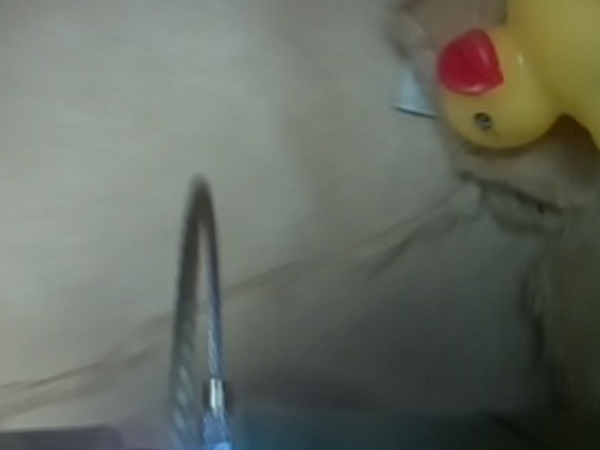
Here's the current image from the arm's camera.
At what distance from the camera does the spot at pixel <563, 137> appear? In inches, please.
4.8in
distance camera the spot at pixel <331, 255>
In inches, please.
4.9in
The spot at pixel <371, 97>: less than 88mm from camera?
Nope
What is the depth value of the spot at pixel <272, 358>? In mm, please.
124mm
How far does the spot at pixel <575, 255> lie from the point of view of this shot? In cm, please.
12.7cm
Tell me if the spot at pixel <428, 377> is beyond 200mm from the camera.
Nope
